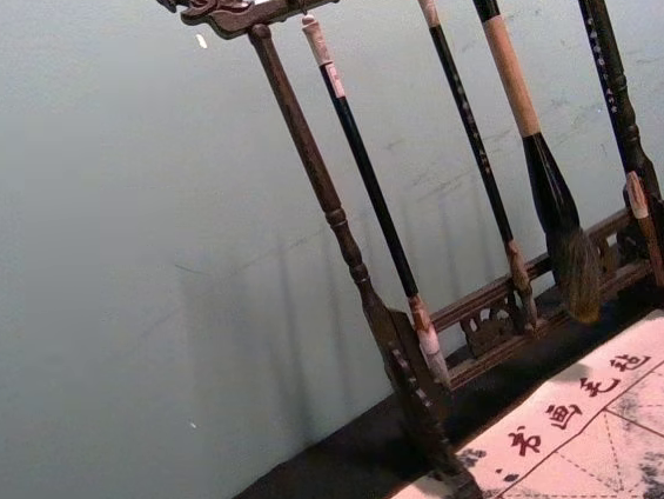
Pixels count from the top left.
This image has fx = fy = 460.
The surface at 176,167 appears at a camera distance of 31 centimeters.
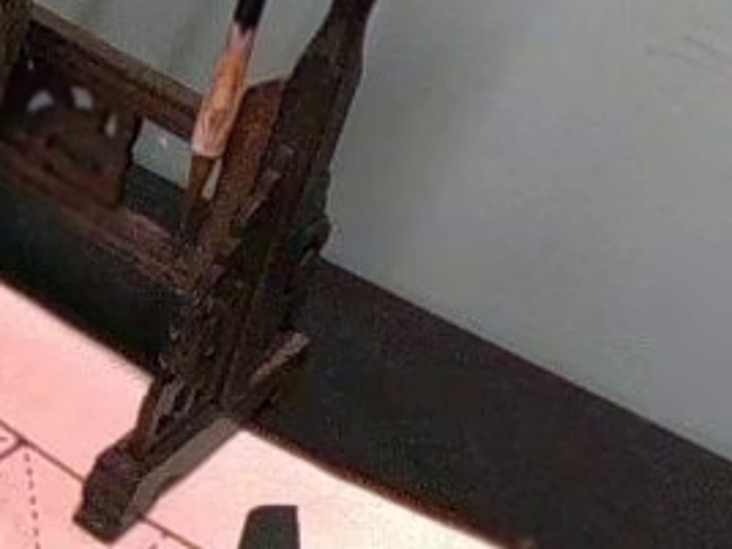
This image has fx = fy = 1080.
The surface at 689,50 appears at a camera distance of 37 centimeters.
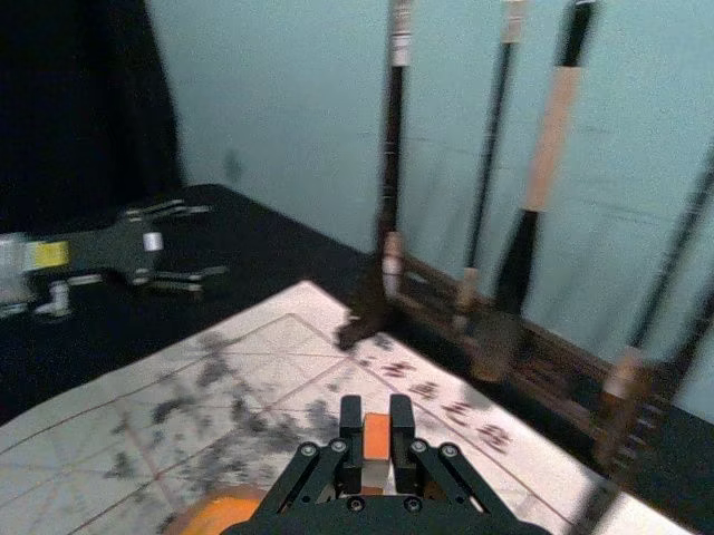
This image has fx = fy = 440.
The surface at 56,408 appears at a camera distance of 38 centimeters.
